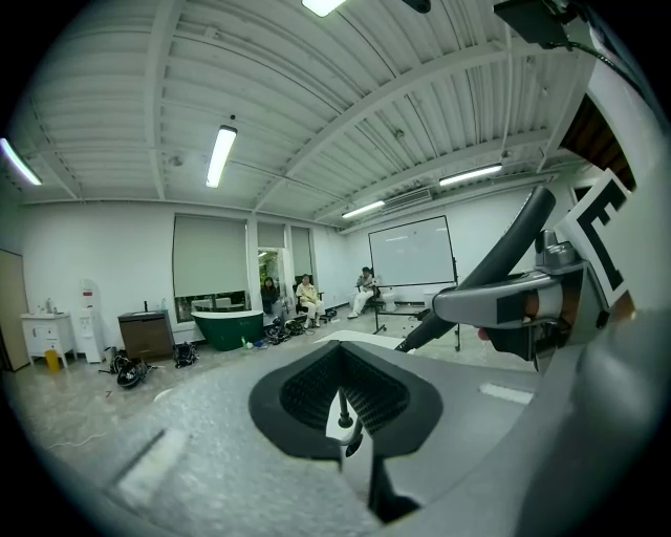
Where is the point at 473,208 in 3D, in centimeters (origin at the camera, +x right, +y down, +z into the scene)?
(321.4, -137.1, 300.0)

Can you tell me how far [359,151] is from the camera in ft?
6.67

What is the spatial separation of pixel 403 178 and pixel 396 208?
45.66 inches

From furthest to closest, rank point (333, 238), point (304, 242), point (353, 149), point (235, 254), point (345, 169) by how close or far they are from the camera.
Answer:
point (333, 238), point (304, 242), point (235, 254), point (345, 169), point (353, 149)

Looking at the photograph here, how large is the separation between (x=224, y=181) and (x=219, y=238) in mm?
1185

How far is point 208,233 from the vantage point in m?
2.64

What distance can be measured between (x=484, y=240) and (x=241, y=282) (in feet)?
18.15

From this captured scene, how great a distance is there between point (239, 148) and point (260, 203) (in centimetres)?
136.3

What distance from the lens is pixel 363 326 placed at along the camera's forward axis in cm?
291.7

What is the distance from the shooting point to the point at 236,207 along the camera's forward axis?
2787mm

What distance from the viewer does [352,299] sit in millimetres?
4527

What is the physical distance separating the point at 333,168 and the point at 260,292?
2877 millimetres

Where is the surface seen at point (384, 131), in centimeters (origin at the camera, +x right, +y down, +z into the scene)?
(58.6, -171.9, 164.0)

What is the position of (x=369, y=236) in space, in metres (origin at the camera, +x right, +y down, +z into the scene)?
(0.497, -0.466, 2.487)

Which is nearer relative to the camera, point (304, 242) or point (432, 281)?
point (432, 281)

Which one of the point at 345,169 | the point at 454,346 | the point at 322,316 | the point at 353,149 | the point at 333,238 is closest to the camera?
the point at 454,346

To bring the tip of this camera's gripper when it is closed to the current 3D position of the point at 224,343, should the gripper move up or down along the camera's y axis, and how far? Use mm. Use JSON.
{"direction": "down", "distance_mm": 1173}

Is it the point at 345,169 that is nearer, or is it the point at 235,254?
the point at 345,169

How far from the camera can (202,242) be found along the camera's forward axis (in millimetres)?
2555

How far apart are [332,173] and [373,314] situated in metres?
3.14

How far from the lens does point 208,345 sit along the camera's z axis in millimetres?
2161

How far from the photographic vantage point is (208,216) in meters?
2.62

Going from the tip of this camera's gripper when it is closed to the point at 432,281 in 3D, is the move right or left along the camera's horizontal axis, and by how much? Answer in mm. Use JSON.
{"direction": "right", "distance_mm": 1230}

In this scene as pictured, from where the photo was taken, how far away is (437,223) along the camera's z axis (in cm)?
184.9

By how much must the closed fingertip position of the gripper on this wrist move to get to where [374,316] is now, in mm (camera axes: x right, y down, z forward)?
(829, 1114, 3409)

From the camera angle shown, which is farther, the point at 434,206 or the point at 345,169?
the point at 434,206

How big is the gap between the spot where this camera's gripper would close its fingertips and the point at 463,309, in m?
0.10
